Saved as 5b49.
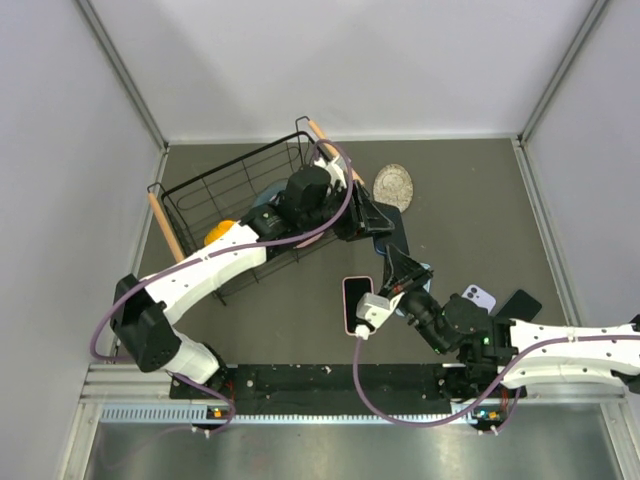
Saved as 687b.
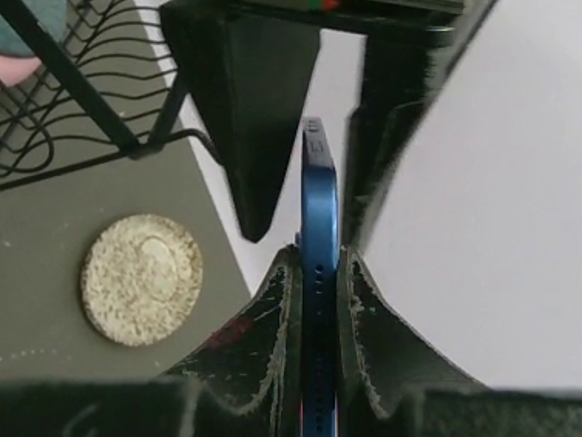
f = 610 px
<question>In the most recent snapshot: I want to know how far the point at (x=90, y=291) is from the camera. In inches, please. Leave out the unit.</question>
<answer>19.8</answer>
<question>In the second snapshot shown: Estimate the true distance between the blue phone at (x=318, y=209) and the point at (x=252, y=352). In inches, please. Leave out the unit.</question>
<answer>1.8</answer>
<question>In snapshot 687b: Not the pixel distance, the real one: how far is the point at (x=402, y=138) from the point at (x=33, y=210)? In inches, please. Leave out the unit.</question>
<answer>15.6</answer>
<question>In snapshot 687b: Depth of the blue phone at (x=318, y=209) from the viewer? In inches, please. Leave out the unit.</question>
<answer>4.9</answer>
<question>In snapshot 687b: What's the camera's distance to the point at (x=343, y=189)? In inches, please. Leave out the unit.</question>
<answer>6.9</answer>
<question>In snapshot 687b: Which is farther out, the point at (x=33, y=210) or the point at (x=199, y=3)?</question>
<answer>point at (x=33, y=210)</answer>
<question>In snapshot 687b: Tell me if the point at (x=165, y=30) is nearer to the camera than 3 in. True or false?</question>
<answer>False.</answer>
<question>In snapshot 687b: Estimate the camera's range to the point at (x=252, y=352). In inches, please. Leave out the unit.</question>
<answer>3.4</answer>
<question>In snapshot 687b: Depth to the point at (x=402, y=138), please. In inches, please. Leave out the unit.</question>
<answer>6.2</answer>
